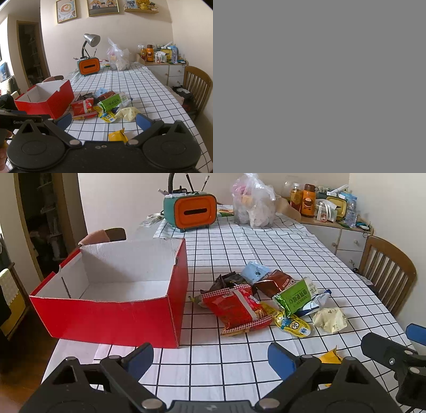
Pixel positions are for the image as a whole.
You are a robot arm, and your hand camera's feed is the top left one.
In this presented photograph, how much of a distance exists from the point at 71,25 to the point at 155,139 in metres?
1.40

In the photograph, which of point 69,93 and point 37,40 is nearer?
point 69,93

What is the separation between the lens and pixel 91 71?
2.798ft

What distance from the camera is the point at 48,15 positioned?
0.94m

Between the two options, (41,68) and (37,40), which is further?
(41,68)

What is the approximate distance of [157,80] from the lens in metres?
0.59

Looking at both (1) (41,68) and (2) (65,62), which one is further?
(1) (41,68)

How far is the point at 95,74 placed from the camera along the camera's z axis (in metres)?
0.87

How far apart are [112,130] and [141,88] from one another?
1.019 feet

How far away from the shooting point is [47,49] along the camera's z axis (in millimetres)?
1176

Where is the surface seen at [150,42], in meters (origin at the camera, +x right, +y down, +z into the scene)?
(0.584, -0.619, 1.064)

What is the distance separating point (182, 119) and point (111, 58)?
72.2 centimetres

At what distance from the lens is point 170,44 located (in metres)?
1.00

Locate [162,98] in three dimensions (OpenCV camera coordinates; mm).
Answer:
(265, 38, 403)

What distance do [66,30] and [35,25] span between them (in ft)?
6.74

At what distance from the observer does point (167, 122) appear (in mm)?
277

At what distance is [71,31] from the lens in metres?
1.07
